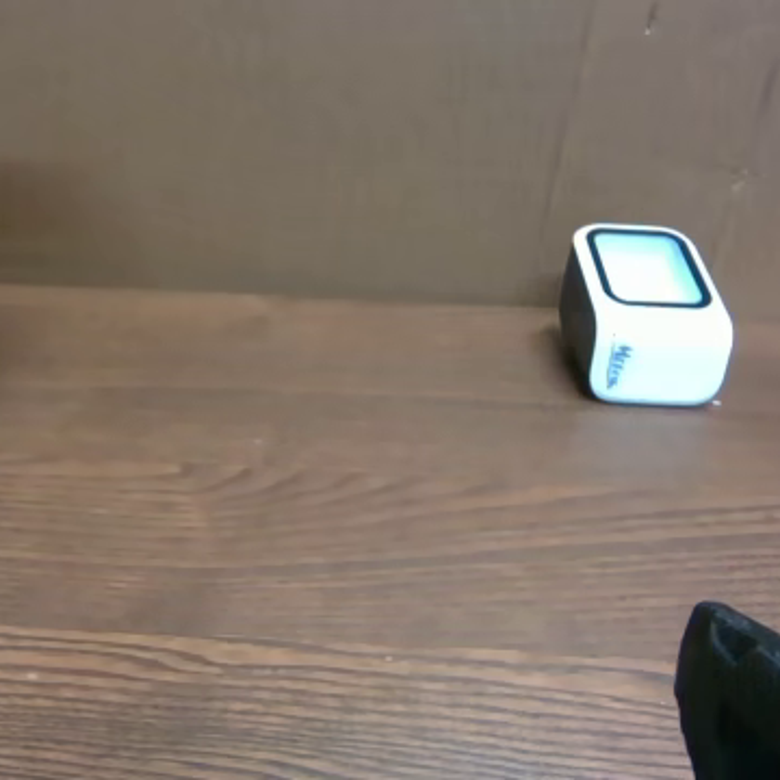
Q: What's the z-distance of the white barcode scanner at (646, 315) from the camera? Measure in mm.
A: About 453 mm
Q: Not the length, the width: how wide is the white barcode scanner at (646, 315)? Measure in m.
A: About 0.114 m
